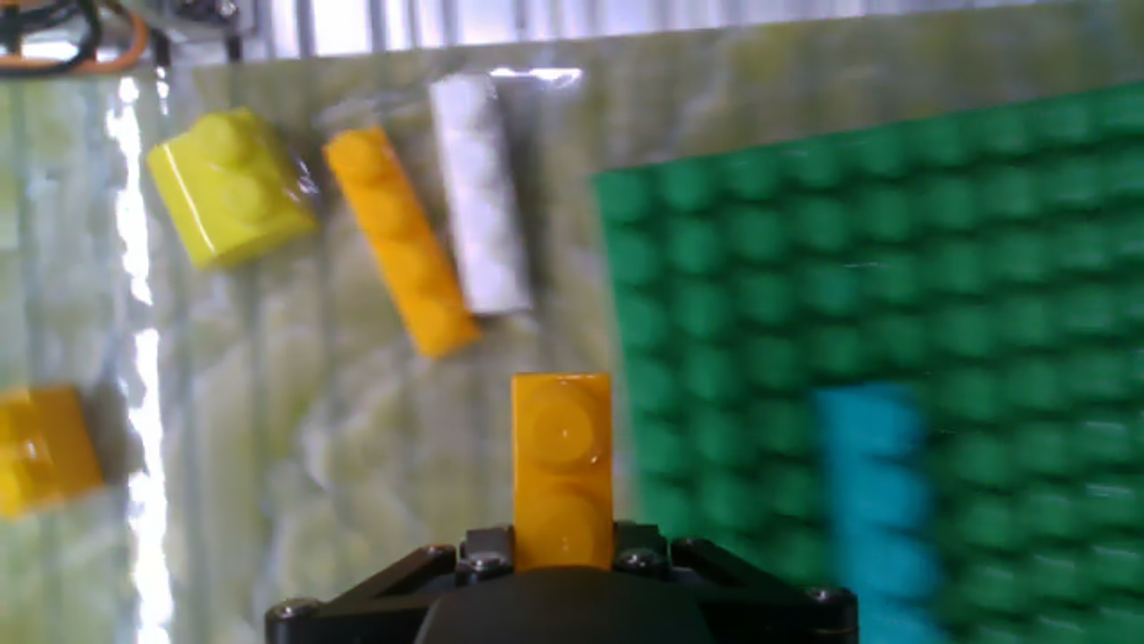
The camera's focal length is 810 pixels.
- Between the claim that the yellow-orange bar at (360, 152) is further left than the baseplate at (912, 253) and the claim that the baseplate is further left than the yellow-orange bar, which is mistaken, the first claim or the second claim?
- The second claim.
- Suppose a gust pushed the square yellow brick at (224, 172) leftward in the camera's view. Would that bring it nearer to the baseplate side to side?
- No.
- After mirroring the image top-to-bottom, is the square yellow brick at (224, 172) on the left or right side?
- Left.
